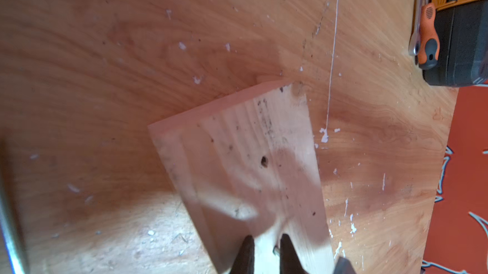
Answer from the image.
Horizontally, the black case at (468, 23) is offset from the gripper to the right.
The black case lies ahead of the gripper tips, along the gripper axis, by 24.5 centimetres.
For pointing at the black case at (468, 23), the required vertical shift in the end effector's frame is up.
